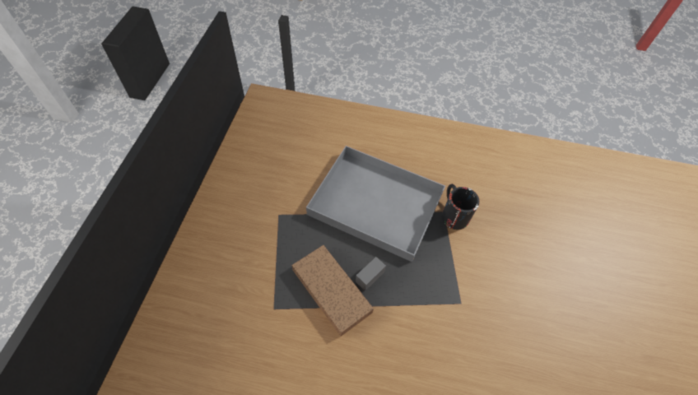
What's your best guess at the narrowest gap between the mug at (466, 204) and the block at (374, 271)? Approx. 0.204 m.
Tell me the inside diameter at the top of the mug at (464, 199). Approx. 0.061 m.
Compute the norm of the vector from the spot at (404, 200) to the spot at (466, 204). Approx. 0.153 m.
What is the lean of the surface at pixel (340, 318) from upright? Approx. 90°.
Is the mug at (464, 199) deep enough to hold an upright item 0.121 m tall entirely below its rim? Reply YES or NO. NO.
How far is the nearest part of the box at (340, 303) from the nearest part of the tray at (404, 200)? Approx. 0.067 m.
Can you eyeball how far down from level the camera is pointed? Approx. 57°.
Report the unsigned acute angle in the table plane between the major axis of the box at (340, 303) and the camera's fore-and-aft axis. Approx. 40°.
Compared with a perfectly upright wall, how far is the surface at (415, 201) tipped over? Approx. 90°.
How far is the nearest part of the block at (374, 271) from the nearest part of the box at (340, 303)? Approx. 0.013 m.
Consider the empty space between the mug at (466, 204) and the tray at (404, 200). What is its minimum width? Approx. 0.007 m.
